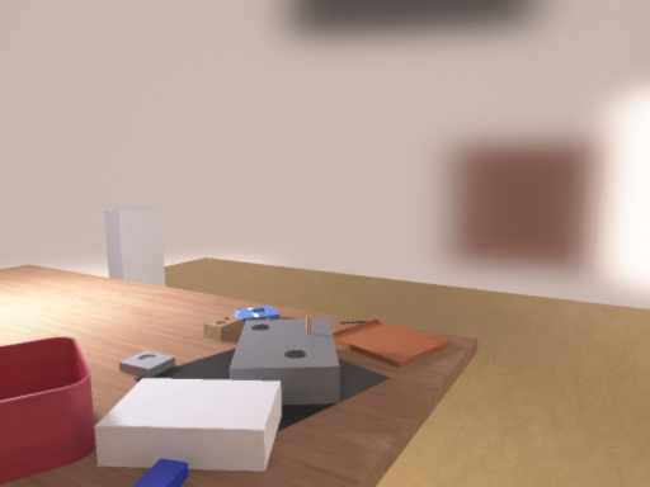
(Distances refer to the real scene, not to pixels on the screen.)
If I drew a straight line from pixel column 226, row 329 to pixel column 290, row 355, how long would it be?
about 242 millimetres

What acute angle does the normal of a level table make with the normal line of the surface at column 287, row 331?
about 0°

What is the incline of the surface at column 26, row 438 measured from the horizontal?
about 90°

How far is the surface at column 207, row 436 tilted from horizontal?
about 90°

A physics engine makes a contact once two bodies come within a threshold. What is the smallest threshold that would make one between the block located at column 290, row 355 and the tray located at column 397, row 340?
about 19 millimetres

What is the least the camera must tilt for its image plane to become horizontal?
about 81°

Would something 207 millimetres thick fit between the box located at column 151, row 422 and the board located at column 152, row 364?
no

